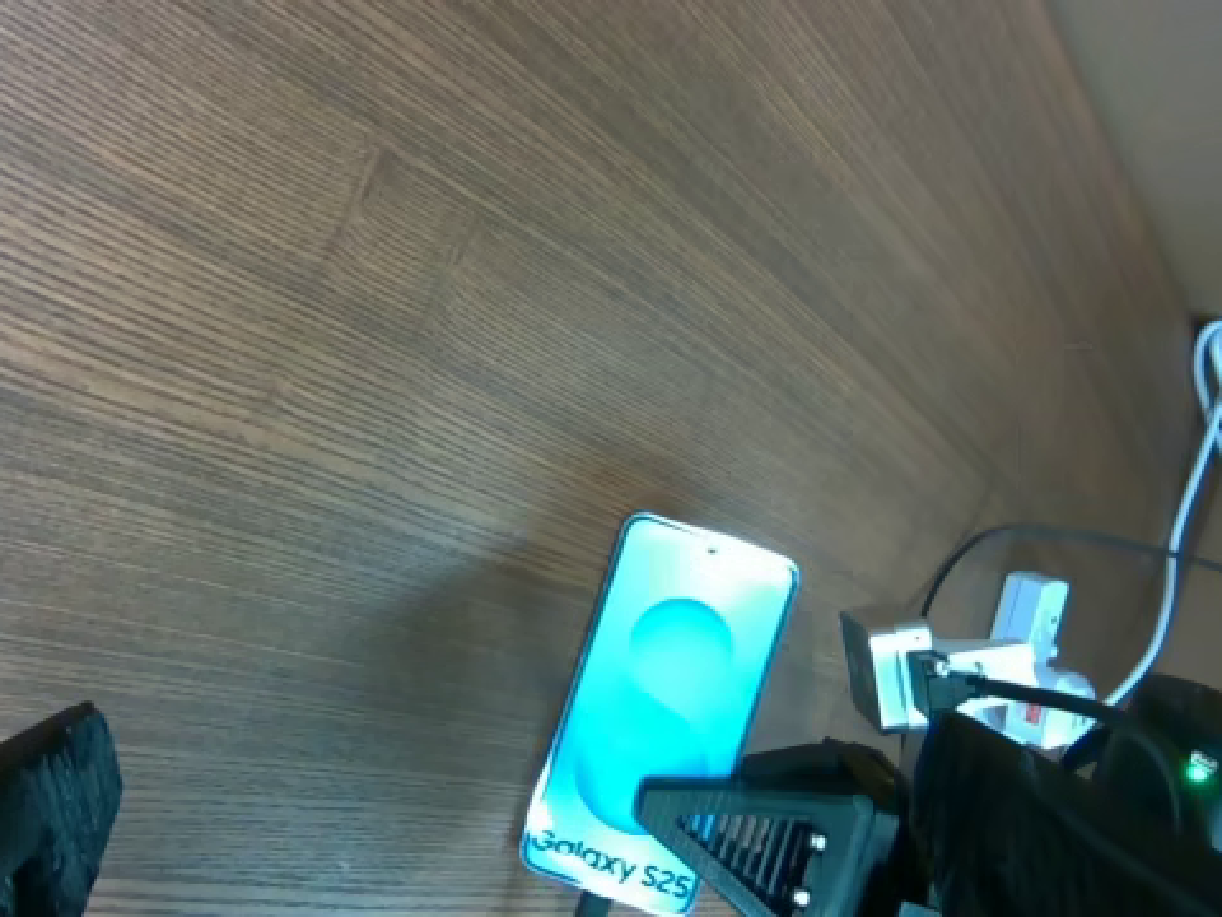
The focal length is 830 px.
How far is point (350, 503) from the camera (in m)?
0.255
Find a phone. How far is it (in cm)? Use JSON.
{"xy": [698, 589], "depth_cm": 32.5}
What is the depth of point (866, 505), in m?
0.434
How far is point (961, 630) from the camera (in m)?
0.530
